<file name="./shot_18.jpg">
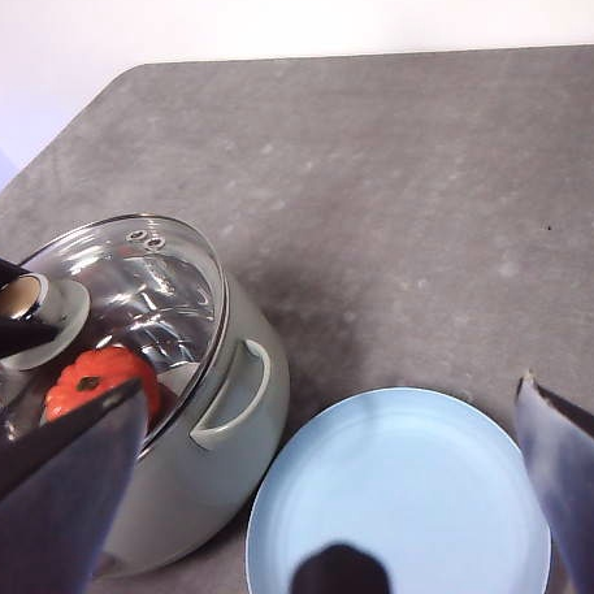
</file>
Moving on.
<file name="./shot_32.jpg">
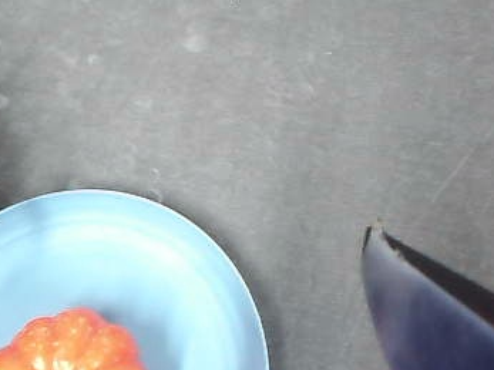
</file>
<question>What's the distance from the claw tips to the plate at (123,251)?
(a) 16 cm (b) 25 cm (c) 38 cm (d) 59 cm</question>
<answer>b</answer>
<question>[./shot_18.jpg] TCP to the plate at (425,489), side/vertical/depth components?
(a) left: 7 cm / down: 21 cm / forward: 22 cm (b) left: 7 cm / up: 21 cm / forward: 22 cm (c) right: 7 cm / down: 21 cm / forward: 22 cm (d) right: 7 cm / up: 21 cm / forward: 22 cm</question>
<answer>c</answer>
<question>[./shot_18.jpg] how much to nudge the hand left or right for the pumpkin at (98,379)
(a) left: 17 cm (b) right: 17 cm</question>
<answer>a</answer>
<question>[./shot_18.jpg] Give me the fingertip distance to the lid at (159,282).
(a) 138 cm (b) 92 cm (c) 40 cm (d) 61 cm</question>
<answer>c</answer>
